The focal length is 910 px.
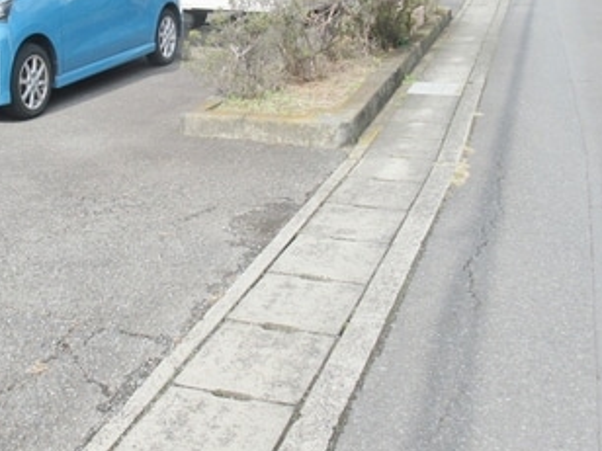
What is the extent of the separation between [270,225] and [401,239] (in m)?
0.74

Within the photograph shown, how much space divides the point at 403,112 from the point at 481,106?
0.92 m

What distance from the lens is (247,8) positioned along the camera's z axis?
7964 mm

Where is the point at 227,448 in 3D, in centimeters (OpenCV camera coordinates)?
(-25, 75, 314)

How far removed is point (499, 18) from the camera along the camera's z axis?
15647 millimetres

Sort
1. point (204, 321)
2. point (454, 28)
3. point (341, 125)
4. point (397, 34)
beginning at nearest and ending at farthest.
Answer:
point (204, 321) < point (341, 125) < point (397, 34) < point (454, 28)

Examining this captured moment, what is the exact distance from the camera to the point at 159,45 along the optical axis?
9.82 meters

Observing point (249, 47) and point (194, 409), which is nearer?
point (194, 409)

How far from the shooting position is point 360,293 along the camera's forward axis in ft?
14.5

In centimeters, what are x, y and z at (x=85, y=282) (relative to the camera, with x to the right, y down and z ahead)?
(-104, 27, 434)

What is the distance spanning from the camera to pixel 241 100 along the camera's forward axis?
7353 millimetres

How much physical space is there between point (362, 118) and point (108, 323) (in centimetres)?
378

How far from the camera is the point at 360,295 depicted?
14.4 ft

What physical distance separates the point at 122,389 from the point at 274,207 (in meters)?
2.28

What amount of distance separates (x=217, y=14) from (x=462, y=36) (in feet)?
21.0

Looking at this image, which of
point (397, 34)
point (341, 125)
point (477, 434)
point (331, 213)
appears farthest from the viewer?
point (397, 34)

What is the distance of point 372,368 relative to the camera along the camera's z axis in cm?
376

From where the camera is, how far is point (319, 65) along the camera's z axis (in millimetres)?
8136

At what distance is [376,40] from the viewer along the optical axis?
376 inches

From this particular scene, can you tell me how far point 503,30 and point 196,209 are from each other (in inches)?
392

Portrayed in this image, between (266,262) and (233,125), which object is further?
(233,125)

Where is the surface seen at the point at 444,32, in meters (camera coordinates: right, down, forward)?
(2.11, -2.86, 13.49)

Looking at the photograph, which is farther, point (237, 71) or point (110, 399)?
point (237, 71)
